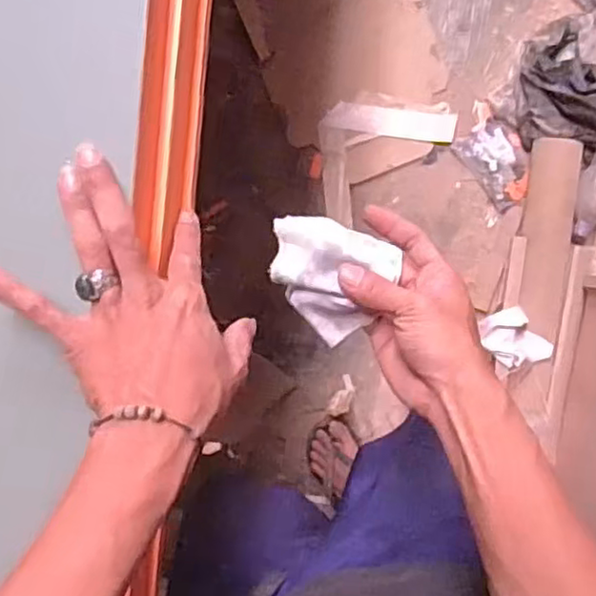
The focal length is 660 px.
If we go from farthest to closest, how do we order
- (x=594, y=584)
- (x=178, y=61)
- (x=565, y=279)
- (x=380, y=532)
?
(x=565, y=279) → (x=380, y=532) → (x=178, y=61) → (x=594, y=584)

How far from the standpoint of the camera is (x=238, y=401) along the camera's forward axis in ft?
4.487

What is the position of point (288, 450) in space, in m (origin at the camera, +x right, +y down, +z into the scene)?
(-0.018, 0.313, 1.359)

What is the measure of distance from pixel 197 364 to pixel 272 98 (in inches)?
39.08

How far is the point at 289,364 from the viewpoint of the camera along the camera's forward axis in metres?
1.360

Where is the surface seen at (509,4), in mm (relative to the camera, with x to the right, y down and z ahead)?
(407, -564, 1250)

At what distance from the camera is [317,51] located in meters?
1.303

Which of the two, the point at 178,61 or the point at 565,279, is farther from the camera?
the point at 565,279

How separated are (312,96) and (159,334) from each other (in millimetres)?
994

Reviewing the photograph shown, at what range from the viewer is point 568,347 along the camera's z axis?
1209 mm

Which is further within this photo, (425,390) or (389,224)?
(389,224)

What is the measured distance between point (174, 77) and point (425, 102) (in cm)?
90.6

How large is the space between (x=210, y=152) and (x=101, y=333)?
925 mm

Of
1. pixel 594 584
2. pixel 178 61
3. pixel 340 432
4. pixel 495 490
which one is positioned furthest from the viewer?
pixel 340 432

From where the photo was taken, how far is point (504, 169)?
125.6 centimetres

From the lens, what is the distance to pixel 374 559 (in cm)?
55.3

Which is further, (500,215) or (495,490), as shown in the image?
(500,215)

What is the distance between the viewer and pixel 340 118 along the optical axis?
1.305m

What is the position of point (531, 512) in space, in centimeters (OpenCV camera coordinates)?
(14.3, 13.2, 39.0)

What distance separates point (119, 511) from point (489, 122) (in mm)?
1106

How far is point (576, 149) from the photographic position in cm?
116.2

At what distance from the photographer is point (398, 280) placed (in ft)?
1.578

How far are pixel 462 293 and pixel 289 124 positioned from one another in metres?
0.931
